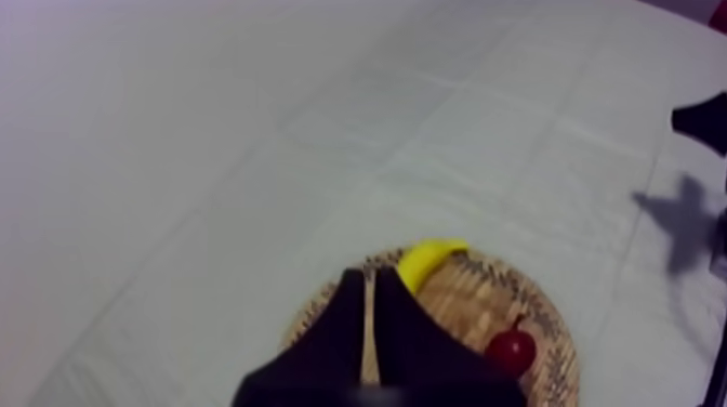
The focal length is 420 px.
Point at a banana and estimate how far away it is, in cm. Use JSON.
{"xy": [425, 255], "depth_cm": 47.3}
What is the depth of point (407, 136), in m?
0.663
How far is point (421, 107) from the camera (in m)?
0.698
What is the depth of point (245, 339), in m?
0.500
